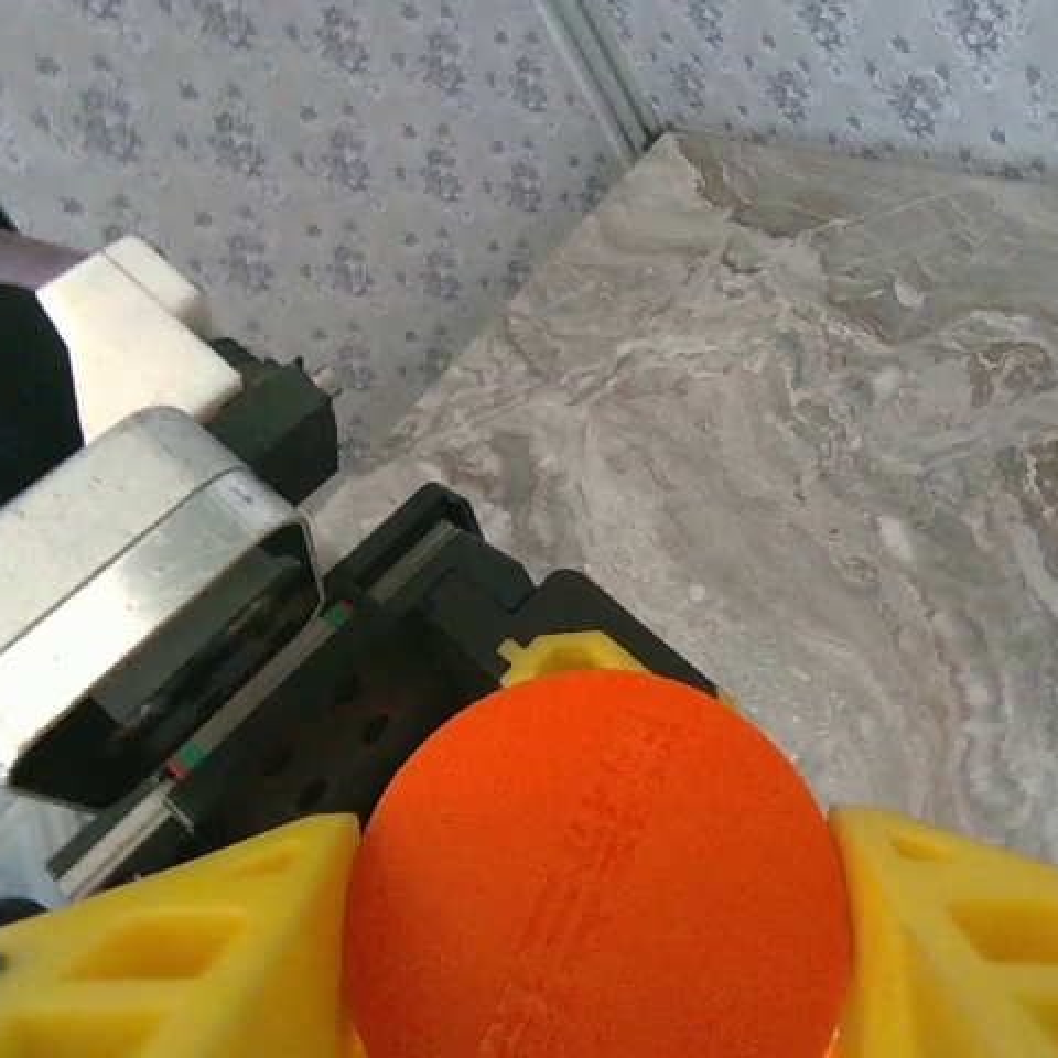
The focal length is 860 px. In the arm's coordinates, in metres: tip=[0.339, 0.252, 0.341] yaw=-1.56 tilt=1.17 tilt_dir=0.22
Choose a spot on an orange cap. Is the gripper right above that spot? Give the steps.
Orange cap: at (598, 869)
Where the gripper would land: (594, 855)
Error right in the image ≈ 0.005 m
Error up in the image ≈ -0.005 m
Image right, in the arm's axes = (cos(yaw), sin(yaw)) = (cos(-1.56), sin(-1.56)) = (0.011, -1.000)
Image up, in the arm's axes = (-sin(yaw), cos(yaw)) = (1.000, 0.011)
Move = error right × image right + error up × image up = 0.005 × (0.011, -1.000) + (-0.005) × (1.000, 0.011) = (-0.005, -0.005) m
New position = tip + move = (0.339, 0.252) + (-0.005, -0.005) = (0.334, 0.247) m
Distance to move = √((-0.005)² + (-0.005)²) = 0.007 m
Lined up (within 0.02 m)? 0.007 < 0.02, so yes
